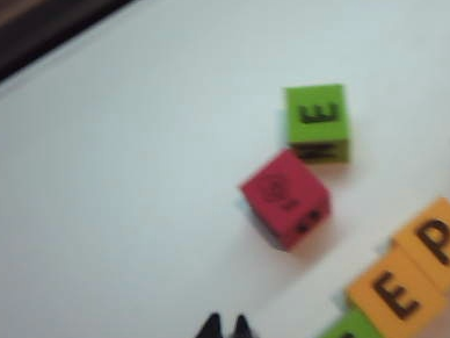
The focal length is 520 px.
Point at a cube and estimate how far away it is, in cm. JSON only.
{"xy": [284, 193], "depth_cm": 40.0}
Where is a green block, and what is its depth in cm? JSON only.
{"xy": [316, 108], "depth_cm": 43.0}
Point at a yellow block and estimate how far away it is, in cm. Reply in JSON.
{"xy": [438, 239], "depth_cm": 37.3}
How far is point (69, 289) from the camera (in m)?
0.437
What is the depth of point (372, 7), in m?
0.529
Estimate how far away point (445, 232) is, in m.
0.375
